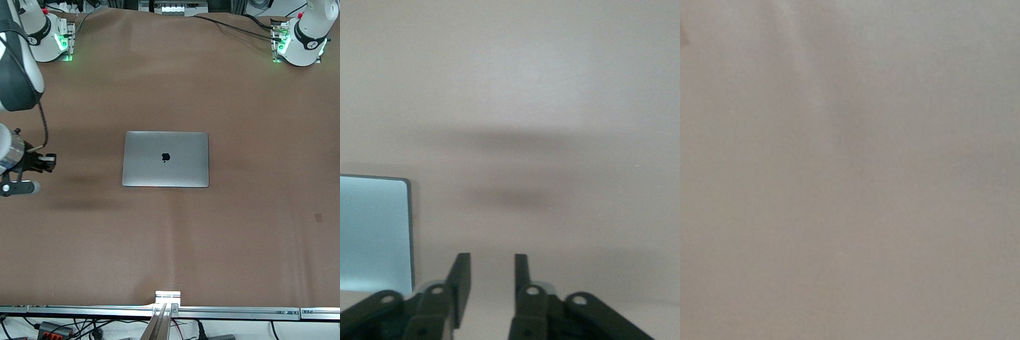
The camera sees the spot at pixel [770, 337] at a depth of 0.565 m.
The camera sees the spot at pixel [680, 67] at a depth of 0.508 m.
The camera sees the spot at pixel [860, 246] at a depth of 0.571 m.
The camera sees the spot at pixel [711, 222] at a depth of 0.535 m.
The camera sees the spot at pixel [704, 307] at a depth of 0.546 m.
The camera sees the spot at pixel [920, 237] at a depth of 0.582 m.
